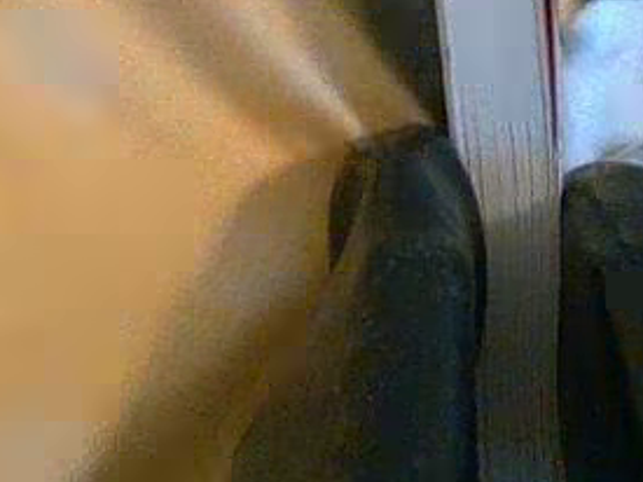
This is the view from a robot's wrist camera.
- the surface at column 412, row 136 z distance from camera (centimetres): 9.4
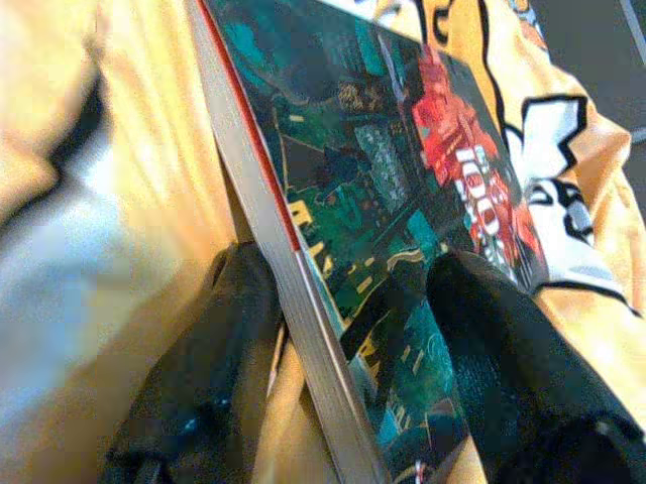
- the surface at column 211, row 356 z distance from camera (centimetres): 6.6
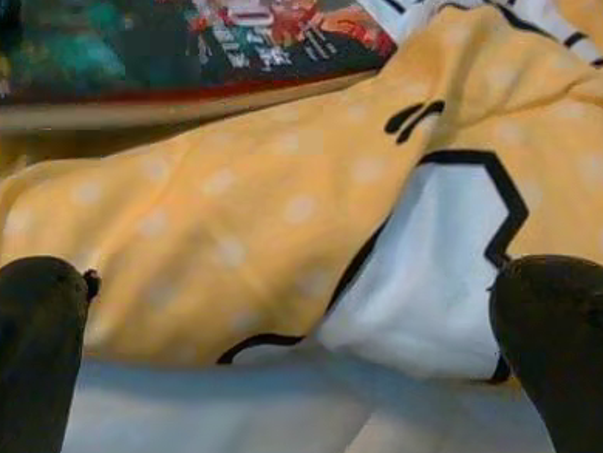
- the surface at column 296, row 143 z distance from camera (centimetres): 21.4
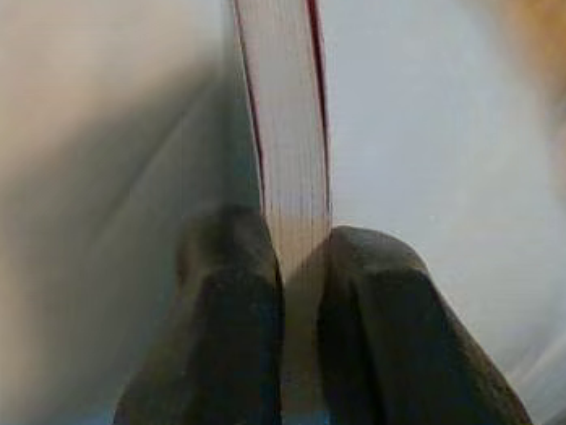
- the surface at column 482, row 294 z distance from camera (centimetres): 32.9
